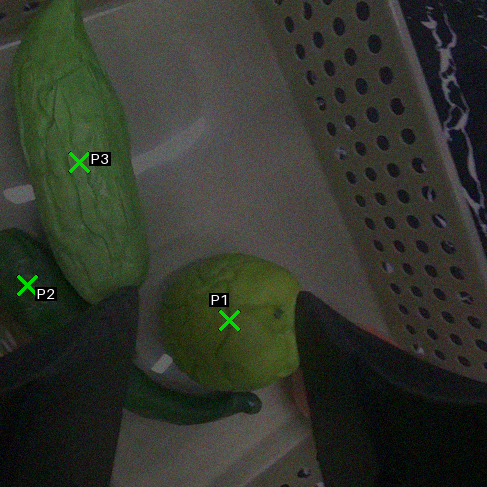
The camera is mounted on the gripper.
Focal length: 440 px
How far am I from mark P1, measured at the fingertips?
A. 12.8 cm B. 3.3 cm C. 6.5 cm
B.
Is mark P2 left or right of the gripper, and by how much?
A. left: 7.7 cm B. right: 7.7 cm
A.
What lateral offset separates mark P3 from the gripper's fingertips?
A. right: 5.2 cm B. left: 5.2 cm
B.
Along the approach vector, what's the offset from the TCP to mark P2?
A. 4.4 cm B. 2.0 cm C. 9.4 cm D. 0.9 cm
B.
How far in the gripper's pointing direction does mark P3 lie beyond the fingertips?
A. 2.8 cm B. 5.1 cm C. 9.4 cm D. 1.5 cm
B.
